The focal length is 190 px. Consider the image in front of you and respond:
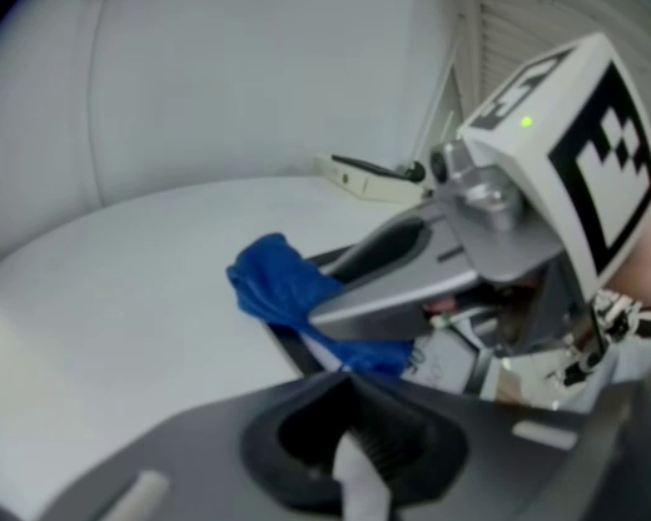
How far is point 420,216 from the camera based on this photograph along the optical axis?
0.119 meters

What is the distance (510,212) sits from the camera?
5.7cm

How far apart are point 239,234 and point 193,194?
195 mm

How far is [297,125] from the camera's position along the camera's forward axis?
0.554 meters

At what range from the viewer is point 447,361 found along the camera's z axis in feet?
0.409

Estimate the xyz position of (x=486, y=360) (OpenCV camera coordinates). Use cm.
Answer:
(15.1, 9.2, 12.7)

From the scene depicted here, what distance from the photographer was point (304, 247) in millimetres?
235

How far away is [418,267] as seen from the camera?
0.090 m

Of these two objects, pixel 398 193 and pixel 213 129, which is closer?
pixel 213 129

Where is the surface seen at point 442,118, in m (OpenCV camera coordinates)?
(1.540, -2.008, 2.009)

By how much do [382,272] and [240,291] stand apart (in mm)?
94

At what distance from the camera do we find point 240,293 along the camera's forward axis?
0.409 feet

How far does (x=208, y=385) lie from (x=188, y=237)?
0.611 ft

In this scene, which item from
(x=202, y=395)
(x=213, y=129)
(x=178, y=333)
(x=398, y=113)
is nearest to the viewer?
(x=202, y=395)

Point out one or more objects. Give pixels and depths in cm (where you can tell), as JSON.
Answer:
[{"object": "thin white strip", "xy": [364, 496]}, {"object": "cloth", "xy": [276, 282], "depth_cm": 12.9}]

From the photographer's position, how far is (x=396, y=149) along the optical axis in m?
1.147

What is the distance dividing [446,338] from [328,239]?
0.186 meters

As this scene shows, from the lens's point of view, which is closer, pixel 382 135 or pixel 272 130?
pixel 272 130
